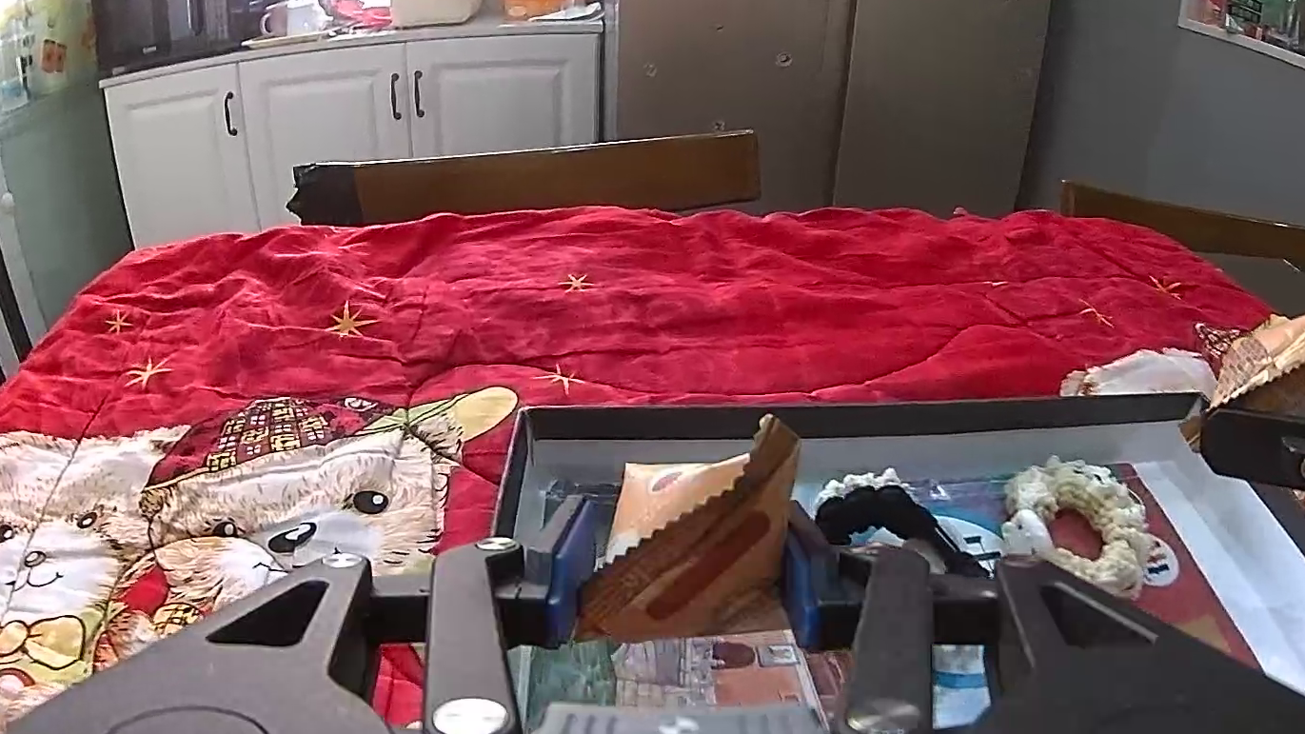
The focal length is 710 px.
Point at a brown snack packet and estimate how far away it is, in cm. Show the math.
Pixel: (701, 569)
Endpoints: (616, 517), (782, 544)
Apparent size = √((782 − 616)² + (544 − 517)²) = 168 px
Real size ≈ 3.1 cm
Distance from the camera = focal length × real size / apparent size = 710 × 3.1 / 168 = 13.1 cm
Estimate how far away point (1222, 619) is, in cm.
20.4
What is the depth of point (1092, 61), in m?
1.226
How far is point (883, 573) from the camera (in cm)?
9.5
